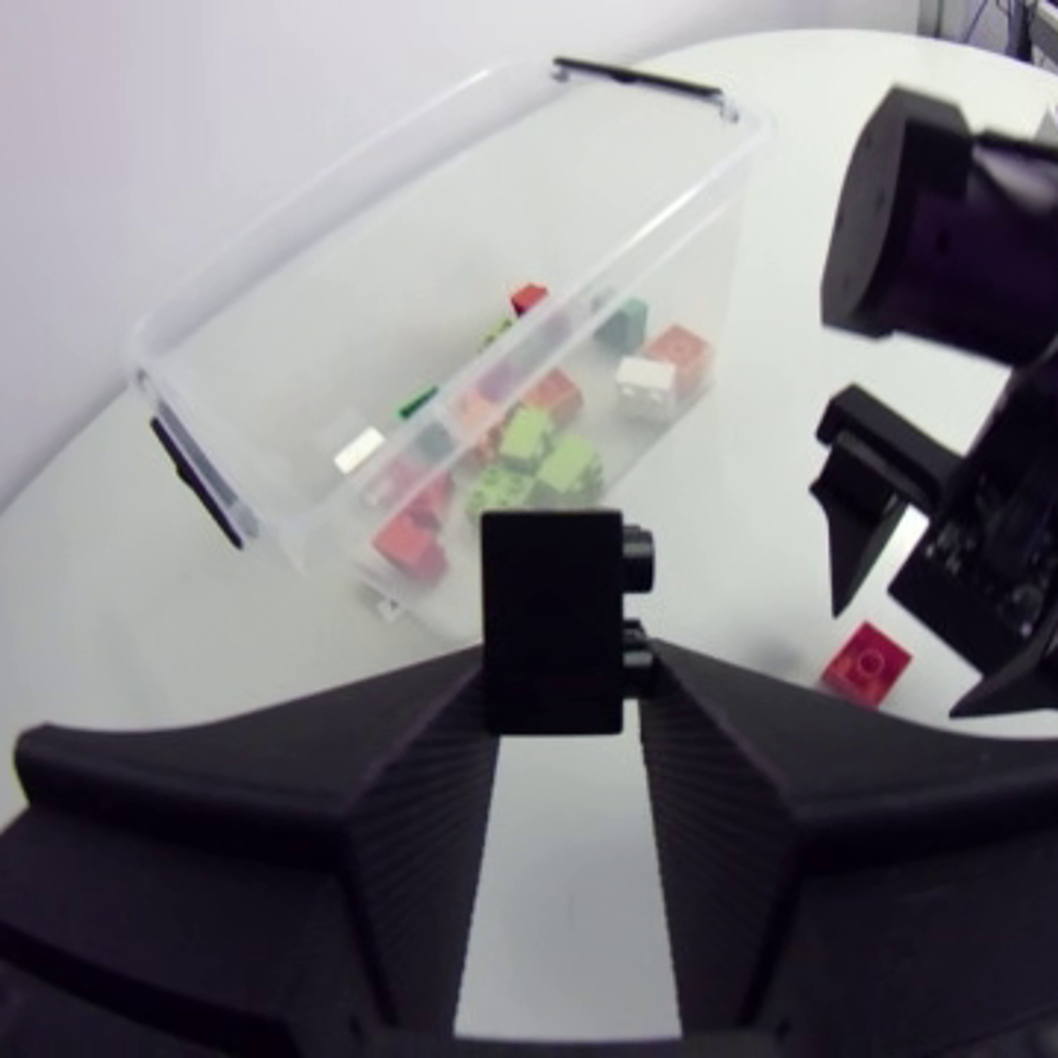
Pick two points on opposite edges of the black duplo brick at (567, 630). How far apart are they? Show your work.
Real size ~ 3.4 cm
Endpoints: (565, 508), (569, 735)
Apparent size = sqrt((569 - 565)**2 + (735 - 508)**2) = 227 px
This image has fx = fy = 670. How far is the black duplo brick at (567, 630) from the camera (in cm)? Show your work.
Distance from the camera = focal length * real size / apparent size = 670 * 3.4 / 227 = 10.0 cm
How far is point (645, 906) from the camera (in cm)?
25.9
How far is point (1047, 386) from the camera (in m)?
0.150
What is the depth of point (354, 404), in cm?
38.1
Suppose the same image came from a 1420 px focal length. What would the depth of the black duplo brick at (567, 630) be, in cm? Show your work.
Distance from the camera = focal length * real size / apparent size = 1420 * 3.4 / 227 = 21.3 cm
